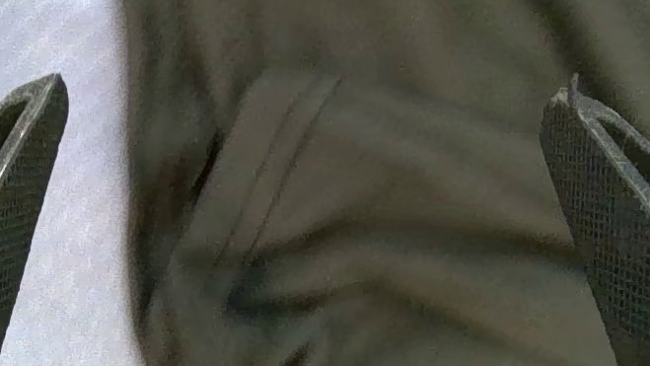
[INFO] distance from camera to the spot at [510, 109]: 15.3 centimeters
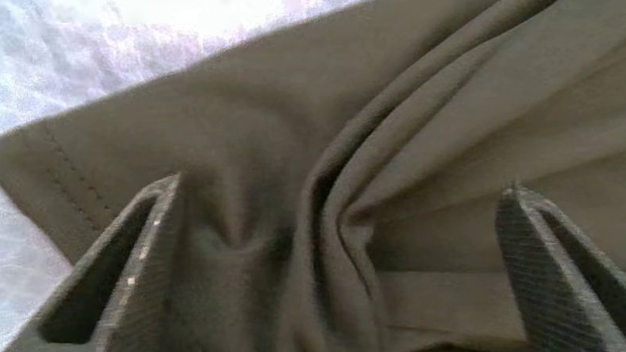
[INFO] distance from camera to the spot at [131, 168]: 13.8 centimeters
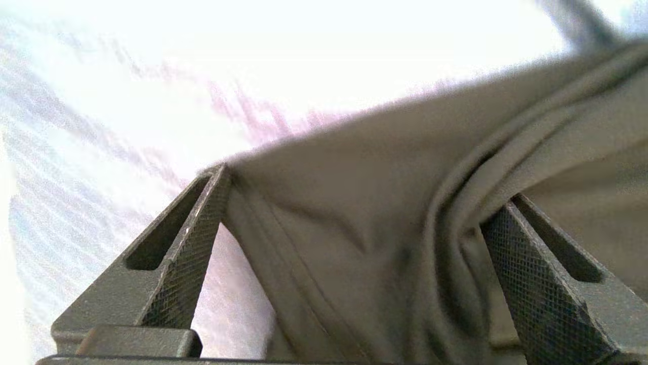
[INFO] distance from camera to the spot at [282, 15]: 13.8 centimeters
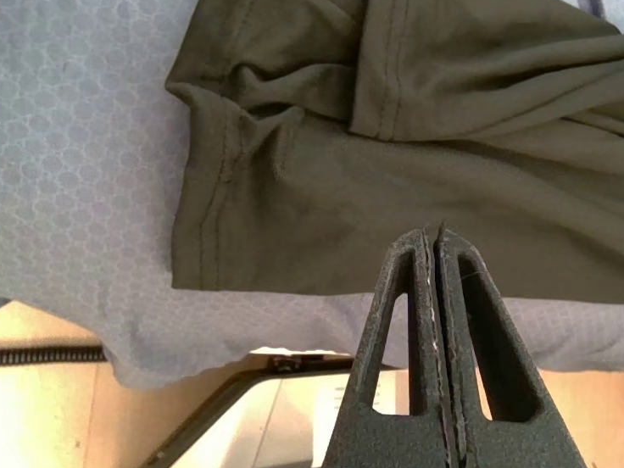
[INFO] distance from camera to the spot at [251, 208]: 21.5 centimeters
